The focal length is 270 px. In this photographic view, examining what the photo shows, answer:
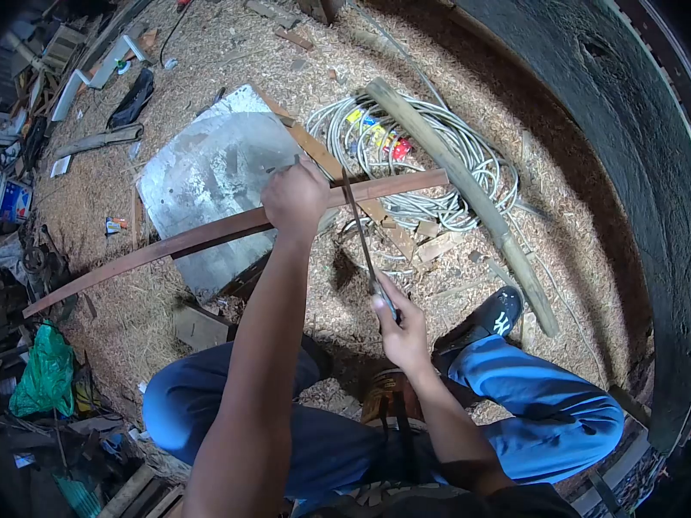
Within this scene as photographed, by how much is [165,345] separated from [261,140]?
0.699 meters

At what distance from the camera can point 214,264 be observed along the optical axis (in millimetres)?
428

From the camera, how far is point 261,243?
43.1 cm

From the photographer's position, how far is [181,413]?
0.202m

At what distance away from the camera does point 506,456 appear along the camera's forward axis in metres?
0.298

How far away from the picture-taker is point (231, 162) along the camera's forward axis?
42.4 centimetres

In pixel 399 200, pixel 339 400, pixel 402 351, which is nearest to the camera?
pixel 402 351

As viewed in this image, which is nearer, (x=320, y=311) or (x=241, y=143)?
(x=241, y=143)

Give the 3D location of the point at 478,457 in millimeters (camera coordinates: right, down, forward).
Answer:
(208, 304, 287)

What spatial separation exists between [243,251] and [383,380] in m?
0.459

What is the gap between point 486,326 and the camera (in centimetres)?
55.7

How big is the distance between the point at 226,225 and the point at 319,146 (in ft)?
1.036

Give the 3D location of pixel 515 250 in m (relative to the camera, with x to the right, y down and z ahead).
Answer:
(0.385, -0.022, 0.517)

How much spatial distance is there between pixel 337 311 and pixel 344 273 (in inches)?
3.92

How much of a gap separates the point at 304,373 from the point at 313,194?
0.343m

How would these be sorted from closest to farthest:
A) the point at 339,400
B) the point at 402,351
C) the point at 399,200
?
the point at 402,351, the point at 399,200, the point at 339,400

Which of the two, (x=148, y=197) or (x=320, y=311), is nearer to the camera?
(x=148, y=197)

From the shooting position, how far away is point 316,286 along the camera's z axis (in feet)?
2.126

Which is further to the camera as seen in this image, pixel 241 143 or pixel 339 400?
pixel 339 400

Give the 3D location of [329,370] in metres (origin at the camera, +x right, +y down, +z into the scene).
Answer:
(-0.040, 0.292, 0.653)

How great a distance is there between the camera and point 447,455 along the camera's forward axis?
30.8cm

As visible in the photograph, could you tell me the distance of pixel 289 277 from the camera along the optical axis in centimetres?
30.9

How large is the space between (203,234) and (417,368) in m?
0.400
